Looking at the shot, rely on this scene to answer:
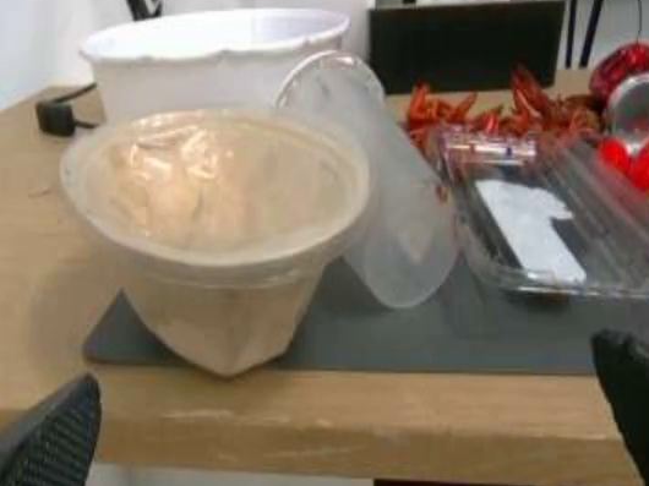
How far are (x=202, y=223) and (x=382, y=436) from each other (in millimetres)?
160

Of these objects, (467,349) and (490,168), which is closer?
(467,349)

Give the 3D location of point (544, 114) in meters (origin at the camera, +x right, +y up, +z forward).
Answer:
(0.181, 0.078, 0.512)

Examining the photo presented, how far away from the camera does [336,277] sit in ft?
1.122

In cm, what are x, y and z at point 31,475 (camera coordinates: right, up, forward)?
(-4.5, -2.7, 8.6)

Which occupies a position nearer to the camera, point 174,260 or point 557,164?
point 174,260

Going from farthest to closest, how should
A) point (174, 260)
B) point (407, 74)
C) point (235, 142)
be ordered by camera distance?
point (407, 74)
point (235, 142)
point (174, 260)

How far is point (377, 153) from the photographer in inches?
12.31

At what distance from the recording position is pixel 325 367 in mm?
271

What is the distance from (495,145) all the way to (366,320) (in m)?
0.195

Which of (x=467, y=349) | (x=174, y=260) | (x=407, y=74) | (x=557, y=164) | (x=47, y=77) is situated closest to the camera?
(x=174, y=260)

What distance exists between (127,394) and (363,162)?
131mm

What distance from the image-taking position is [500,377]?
0.262 m

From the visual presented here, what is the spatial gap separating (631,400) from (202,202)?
0.281 m

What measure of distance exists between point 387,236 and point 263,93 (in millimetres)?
154

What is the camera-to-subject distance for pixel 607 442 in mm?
229

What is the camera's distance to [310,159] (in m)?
0.320

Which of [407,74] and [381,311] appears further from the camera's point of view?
[407,74]

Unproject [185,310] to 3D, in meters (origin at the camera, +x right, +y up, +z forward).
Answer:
(-0.057, -0.021, 0.244)

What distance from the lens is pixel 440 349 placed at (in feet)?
0.921

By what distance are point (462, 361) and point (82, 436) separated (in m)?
0.200

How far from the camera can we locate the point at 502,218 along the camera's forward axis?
36.3cm

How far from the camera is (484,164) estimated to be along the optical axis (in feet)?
1.438
